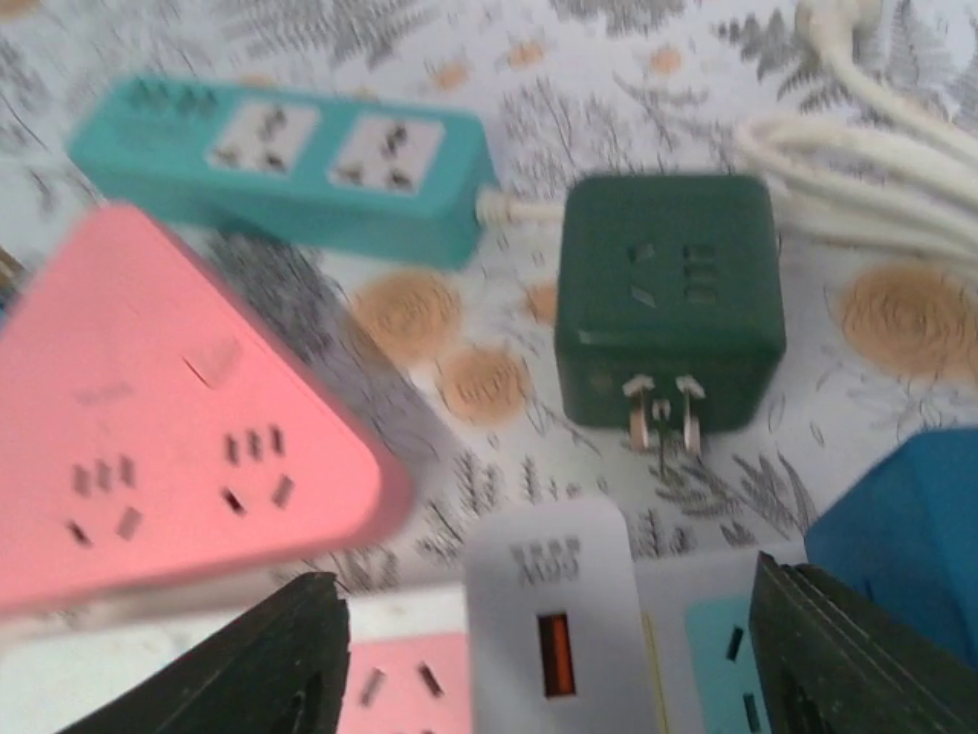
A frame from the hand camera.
offset to the white power strip near x=68, y=673, gripper frame	12.0 cm to the left, then 6.2 cm down, then 3.6 cm forward
forward end effector travel left to the green cube socket	7.6 cm
gripper lateral delta to the green cube socket	2.5 cm to the right
